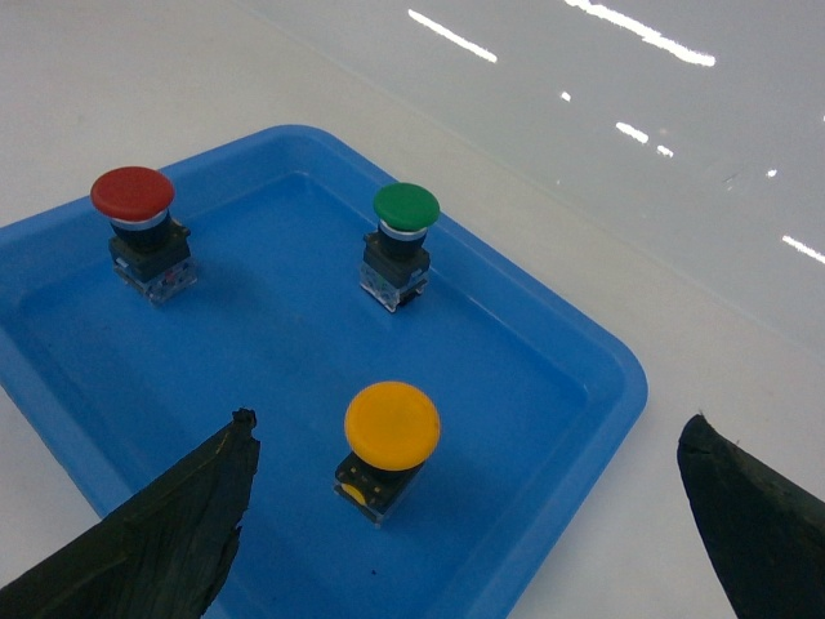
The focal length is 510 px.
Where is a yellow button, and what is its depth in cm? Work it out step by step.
Location: (391, 424)
Edges: (344, 426), (438, 426)
Apparent size = 438 - 344 = 94 px
Real size ≈ 3.8 cm
Depth = focal length * real size / apparent size = 510 * 3.8 / 94 = 20.6 cm
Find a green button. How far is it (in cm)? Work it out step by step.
Location: (405, 205)
Edges: (374, 206), (438, 206)
Apparent size = 438 - 374 = 64 px
Real size ≈ 3.7 cm
Depth = focal length * real size / apparent size = 510 * 3.7 / 64 = 29.5 cm
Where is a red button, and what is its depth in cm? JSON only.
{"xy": [130, 194], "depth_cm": 26.0}
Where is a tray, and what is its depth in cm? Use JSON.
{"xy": [124, 381], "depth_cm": 27.5}
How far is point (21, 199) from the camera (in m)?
0.348
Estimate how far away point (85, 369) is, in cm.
27.5
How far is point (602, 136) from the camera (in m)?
0.440
